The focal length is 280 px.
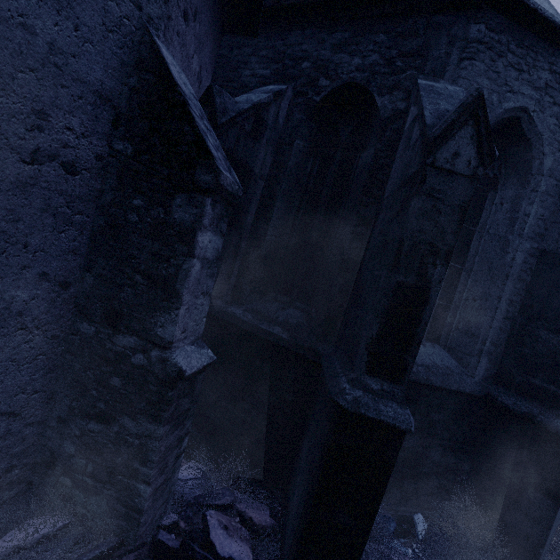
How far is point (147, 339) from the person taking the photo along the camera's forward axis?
2707 mm

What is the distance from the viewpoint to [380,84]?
4.23 meters

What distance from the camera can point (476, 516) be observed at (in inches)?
164

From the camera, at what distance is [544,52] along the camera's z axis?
3.93 metres

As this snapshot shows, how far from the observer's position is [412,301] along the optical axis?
8.82ft

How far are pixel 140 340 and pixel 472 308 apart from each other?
4.76 metres

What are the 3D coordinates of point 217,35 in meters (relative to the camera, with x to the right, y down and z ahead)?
(-1.12, -4.37, 5.05)

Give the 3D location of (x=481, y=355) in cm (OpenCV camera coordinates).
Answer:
(310, 116, 438)

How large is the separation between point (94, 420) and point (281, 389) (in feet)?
7.11

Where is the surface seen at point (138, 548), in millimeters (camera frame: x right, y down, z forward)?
(-1370, 2588, 2770)

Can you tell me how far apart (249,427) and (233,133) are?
4226 mm

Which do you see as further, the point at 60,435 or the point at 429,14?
the point at 429,14

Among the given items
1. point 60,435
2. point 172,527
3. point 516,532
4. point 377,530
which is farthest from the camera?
point 516,532

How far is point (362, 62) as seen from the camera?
4.36 m

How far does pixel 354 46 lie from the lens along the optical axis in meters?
4.42

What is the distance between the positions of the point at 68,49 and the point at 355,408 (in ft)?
12.5

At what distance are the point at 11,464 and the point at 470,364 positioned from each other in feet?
19.2

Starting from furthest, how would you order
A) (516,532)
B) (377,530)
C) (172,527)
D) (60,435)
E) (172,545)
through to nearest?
1. (516,532)
2. (377,530)
3. (172,527)
4. (60,435)
5. (172,545)

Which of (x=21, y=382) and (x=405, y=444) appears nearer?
(x=21, y=382)

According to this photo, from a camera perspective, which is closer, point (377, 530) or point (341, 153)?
point (377, 530)

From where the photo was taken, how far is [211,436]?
447cm

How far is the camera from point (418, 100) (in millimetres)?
3406

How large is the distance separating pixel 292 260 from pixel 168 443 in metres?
3.16
